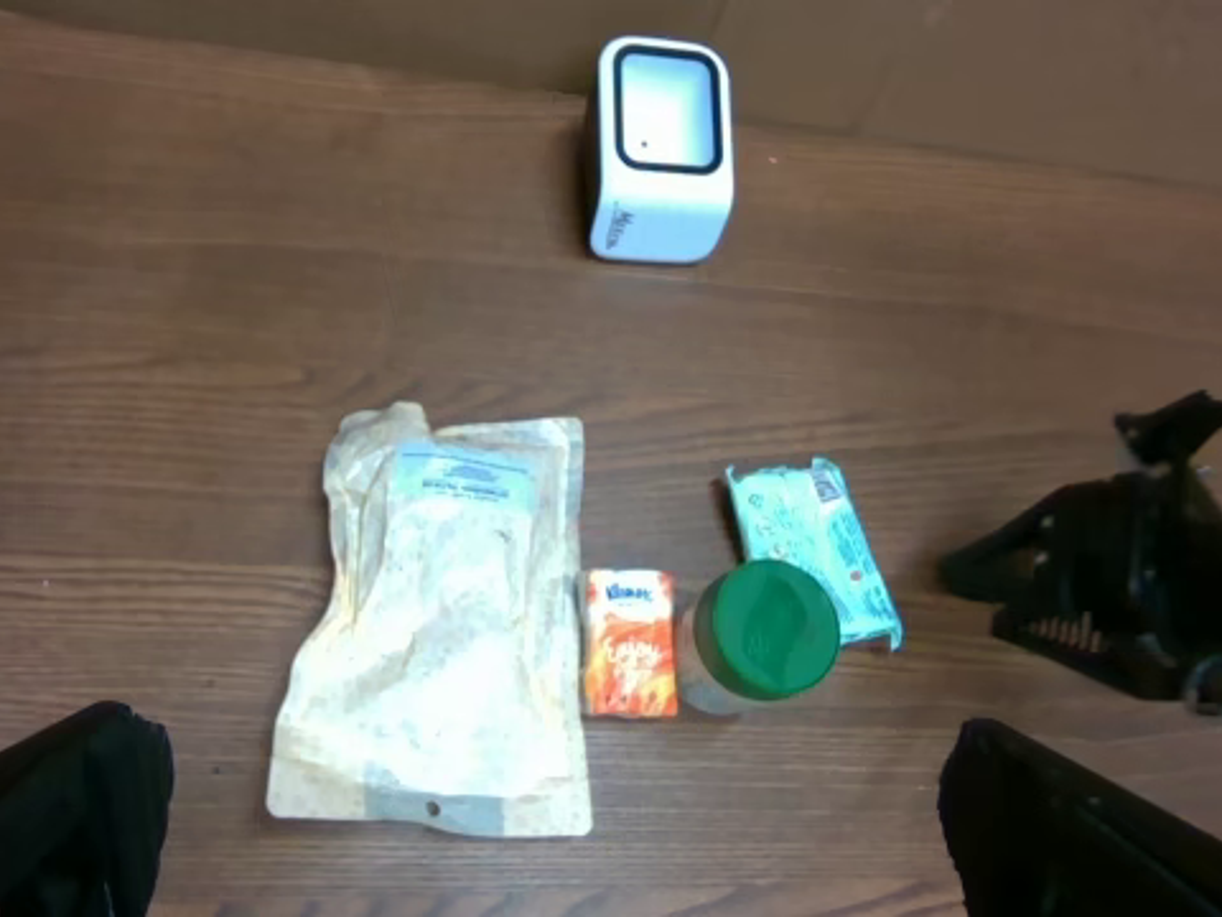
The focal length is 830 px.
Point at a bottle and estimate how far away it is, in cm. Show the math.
Location: (757, 635)
Edge pixels: (678, 648), (836, 621)
Size in the image = √((836 − 678)² + (648 − 621)²) = 160 px
Real size ≈ 7.8 cm
Depth = focal length × real size / size in the image = 830 × 7.8 / 160 = 40.5 cm
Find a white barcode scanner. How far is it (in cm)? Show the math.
Location: (660, 103)
Edge pixels: (586, 150), (731, 150)
Size in the image = 731 − 586 = 145 px
Real size ≈ 9.4 cm
Depth = focal length × real size / size in the image = 830 × 9.4 / 145 = 53.8 cm
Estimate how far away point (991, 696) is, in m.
0.50
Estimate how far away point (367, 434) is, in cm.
45.4
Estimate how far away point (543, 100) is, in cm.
61.5
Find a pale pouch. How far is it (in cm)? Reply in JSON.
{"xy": [428, 734], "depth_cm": 40.3}
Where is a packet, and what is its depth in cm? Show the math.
Location: (627, 594)
Edge pixels: (627, 570), (630, 715)
Size in the image = √((630 − 627)² + (715 − 570)²) = 145 px
Real size ≈ 7.5 cm
Depth = focal length × real size / size in the image = 830 × 7.5 / 145 = 42.9 cm
